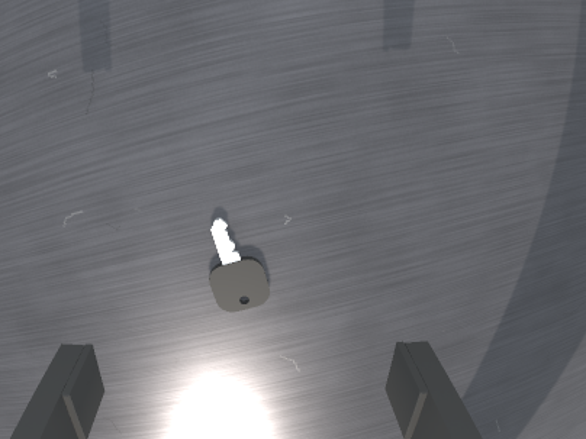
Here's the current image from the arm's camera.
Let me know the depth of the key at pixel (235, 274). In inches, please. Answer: The camera is 6.3 inches from the key at pixel (235, 274).
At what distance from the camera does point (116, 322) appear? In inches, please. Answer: About 6.5 inches from the camera.
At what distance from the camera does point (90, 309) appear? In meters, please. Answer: Close to 0.160 meters.
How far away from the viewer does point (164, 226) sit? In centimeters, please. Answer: I'd say 15.2 centimeters.
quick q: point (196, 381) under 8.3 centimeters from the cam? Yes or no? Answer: No.
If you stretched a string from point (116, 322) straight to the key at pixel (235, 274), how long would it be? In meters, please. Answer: Looks like 0.058 meters.
